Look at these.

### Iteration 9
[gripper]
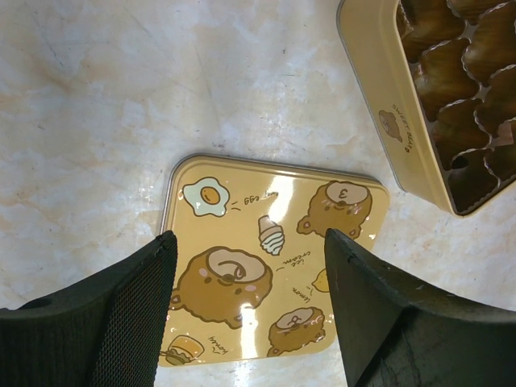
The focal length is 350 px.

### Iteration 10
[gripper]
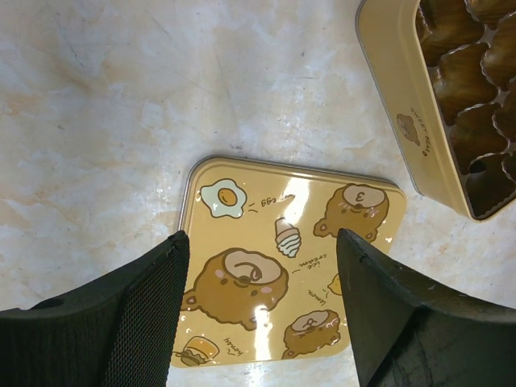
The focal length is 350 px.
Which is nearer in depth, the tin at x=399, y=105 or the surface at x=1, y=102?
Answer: the surface at x=1, y=102
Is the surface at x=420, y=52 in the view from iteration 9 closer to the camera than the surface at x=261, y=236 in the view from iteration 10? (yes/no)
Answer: yes
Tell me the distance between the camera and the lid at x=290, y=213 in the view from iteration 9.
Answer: 271 millimeters
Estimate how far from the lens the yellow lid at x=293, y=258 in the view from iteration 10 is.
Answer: 282 millimeters
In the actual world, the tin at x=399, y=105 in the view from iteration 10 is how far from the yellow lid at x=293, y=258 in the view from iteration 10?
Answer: 141 millimeters
